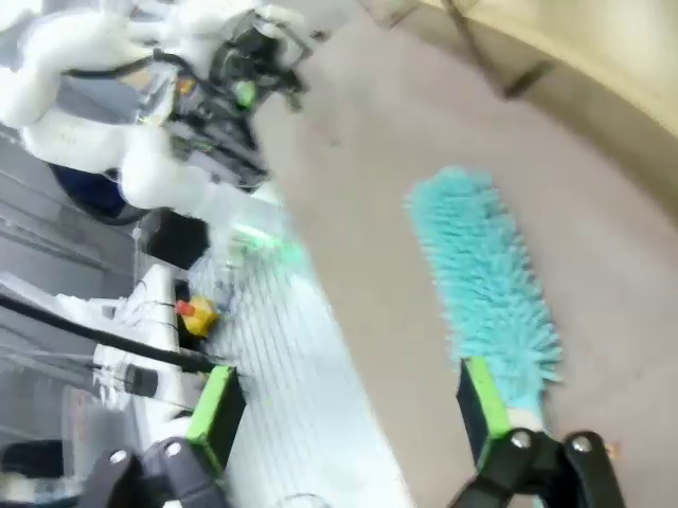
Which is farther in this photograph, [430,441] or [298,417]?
[298,417]

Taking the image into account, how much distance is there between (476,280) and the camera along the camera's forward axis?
0.42 meters

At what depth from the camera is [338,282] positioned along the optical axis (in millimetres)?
573

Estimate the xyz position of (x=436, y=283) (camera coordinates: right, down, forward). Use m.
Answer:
(0.123, 0.027, 0.467)

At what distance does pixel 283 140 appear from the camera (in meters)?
0.82

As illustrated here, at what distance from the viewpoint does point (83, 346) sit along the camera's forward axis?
9.321 feet

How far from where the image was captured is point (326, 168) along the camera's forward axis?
68.8 cm

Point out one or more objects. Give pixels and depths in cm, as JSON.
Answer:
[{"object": "teal duster", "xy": [486, 275], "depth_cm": 41.3}]

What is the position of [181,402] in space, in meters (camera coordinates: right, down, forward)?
(-0.375, 0.338, 0.820)

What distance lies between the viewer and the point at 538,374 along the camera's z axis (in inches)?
13.36

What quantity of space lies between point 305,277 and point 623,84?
70.8 cm

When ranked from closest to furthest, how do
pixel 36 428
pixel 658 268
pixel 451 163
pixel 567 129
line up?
pixel 658 268
pixel 567 129
pixel 451 163
pixel 36 428

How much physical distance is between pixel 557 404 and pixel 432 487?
0.543ft

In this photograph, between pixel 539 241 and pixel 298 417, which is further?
pixel 298 417

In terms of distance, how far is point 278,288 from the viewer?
0.88 metres

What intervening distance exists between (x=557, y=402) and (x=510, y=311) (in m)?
0.11

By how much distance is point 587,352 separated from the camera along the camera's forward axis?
1.052 feet

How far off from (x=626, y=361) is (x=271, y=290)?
0.75 meters
